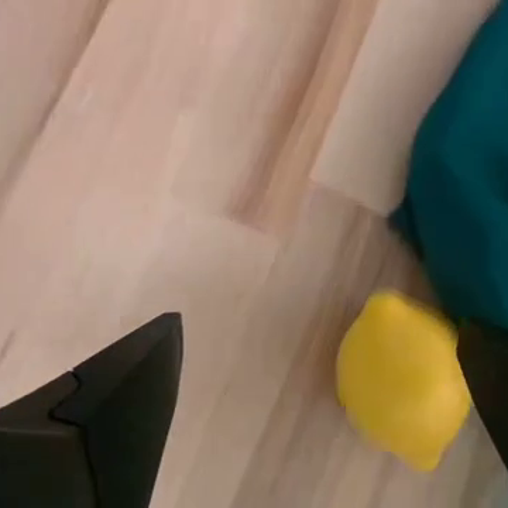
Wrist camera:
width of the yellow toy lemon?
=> Probably around 5 cm.
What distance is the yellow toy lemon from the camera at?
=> It's roughly 14 cm from the lens.
